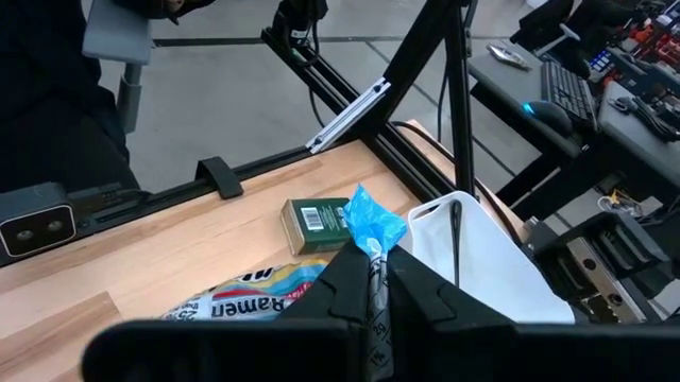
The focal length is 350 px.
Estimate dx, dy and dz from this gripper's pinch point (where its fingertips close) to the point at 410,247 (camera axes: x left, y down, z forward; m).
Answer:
(-0.064, 0.041, 0.258)

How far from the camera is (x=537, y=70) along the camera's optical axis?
1.20m

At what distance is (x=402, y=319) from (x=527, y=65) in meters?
1.34

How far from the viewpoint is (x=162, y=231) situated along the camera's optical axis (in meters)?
0.34

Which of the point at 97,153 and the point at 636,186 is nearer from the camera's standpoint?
the point at 97,153

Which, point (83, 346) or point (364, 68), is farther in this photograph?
point (364, 68)

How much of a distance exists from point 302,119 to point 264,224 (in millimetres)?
1669

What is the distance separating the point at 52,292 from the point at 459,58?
0.47 metres

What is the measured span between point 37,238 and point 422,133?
0.59 meters

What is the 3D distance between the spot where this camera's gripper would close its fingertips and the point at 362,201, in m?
0.02

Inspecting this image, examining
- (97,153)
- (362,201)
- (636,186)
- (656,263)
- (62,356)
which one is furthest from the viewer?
(636,186)

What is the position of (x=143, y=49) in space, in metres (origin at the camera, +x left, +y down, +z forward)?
(0.332, -0.242, 0.578)

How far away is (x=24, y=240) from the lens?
0.26 metres

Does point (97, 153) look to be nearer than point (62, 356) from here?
No

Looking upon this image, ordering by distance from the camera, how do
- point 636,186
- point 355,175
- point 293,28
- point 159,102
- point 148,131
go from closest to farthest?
point 355,175 < point 293,28 < point 636,186 < point 148,131 < point 159,102

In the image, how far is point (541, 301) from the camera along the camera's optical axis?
40.8cm

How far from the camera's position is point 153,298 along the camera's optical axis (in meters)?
0.29

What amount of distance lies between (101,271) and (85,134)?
391 millimetres

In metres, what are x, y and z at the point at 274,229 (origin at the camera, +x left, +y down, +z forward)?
(0.075, 0.043, 0.393)

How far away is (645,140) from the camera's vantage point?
818 mm

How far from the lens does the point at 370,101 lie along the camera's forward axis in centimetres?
51.3

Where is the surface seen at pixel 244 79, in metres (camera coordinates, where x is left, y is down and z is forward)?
(0.560, -0.665, 2.018)

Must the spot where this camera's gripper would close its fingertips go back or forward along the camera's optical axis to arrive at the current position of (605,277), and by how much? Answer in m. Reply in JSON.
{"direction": "forward", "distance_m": 0.077}

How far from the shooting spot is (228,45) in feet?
7.19

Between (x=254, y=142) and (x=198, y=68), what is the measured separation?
0.62 m

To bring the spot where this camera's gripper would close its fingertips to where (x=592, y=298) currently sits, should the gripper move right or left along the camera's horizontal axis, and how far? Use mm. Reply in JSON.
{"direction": "right", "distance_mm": 136}

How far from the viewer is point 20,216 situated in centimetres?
24.2
